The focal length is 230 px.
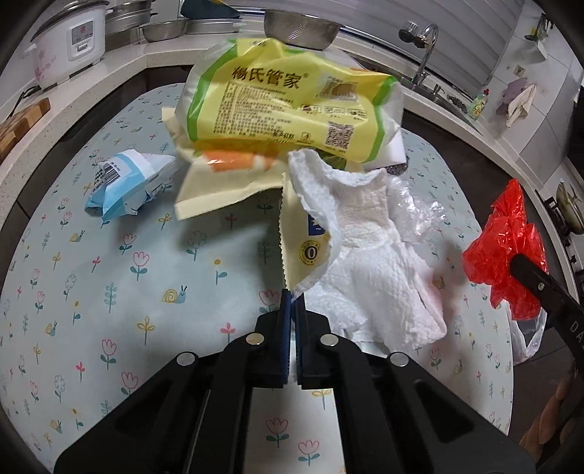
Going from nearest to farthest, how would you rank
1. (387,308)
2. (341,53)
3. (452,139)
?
1. (387,308)
2. (452,139)
3. (341,53)

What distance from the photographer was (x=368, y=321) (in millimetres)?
150

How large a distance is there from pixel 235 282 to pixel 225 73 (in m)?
0.154

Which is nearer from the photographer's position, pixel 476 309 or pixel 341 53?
pixel 476 309

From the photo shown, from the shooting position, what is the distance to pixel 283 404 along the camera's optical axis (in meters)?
0.123

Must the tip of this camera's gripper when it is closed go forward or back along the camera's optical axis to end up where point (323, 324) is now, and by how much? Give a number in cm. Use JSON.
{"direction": "back", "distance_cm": 4.0}

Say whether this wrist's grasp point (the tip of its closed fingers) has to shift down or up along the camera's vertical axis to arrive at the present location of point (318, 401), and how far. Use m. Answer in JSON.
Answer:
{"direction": "down", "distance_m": 0.082}

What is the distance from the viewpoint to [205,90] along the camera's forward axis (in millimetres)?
120

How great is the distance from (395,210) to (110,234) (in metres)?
0.272

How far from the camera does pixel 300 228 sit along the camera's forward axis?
0.385ft

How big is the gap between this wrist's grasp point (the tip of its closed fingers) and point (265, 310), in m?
0.040

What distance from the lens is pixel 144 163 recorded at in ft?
0.454

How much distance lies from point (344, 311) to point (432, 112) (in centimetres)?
61.1

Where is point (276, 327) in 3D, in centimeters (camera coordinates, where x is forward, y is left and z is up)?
(8.7, 0.7, -3.8)

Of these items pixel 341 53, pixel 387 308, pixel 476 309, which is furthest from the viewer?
pixel 341 53

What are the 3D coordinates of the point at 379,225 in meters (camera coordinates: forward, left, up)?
(0.152, -0.062, 0.008)

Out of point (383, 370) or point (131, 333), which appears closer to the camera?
point (383, 370)

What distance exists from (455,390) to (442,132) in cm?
67.1

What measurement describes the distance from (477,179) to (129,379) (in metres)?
1.078

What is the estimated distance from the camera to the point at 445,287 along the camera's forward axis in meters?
0.205

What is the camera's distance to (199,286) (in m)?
0.158

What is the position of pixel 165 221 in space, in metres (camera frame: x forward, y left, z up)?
(0.181, 0.116, 0.014)

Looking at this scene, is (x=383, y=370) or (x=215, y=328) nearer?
(x=383, y=370)

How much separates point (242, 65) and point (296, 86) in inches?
1.62

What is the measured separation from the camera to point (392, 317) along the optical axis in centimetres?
14.1

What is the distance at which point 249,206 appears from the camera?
0.209 m

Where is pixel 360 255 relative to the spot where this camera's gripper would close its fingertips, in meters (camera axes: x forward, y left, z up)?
(0.020, -0.047, 0.022)
